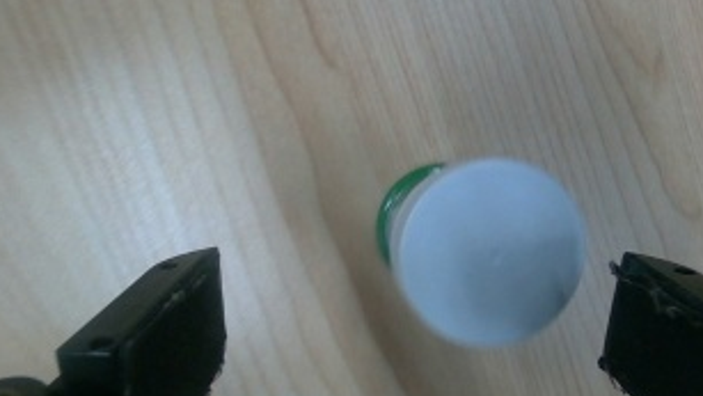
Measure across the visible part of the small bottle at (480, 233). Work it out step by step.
Actual size: about 3.9 cm
Edges: (480, 159), (480, 346)
Size in pixels = 346 - 159 = 187 px
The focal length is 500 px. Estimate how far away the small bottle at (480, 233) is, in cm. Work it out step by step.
Depth = focal length * actual size / size in pixels = 500 * 3.9 / 187 = 10.4 cm
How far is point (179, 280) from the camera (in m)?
0.082
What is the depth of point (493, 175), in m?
0.101
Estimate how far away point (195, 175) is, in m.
0.150
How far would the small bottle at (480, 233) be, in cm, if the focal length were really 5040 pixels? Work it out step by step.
Depth = focal length * actual size / size in pixels = 5040 * 3.9 / 187 = 105.1 cm
